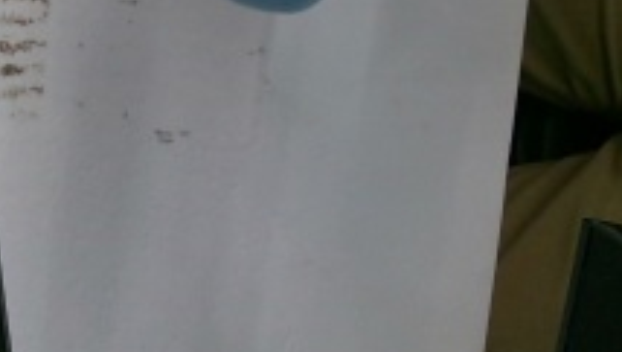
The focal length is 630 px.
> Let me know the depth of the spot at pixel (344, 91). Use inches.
12.0 inches
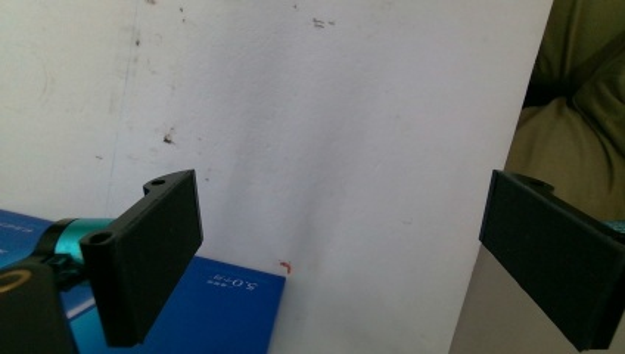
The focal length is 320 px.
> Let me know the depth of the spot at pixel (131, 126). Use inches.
9.7 inches
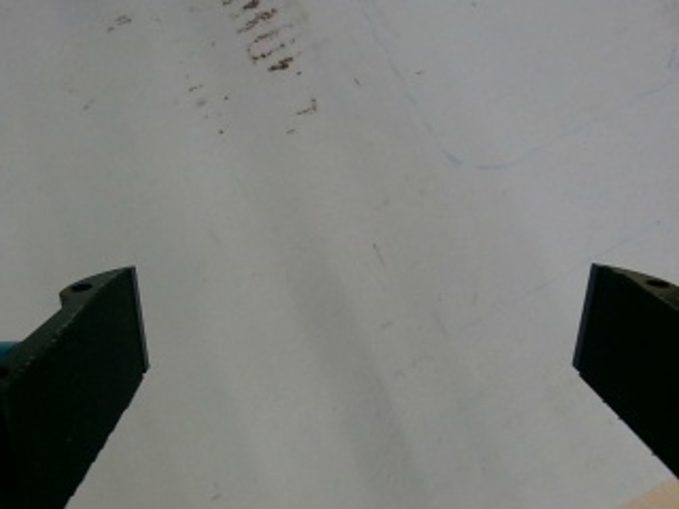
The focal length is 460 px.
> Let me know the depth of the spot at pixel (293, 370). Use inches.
10.0 inches
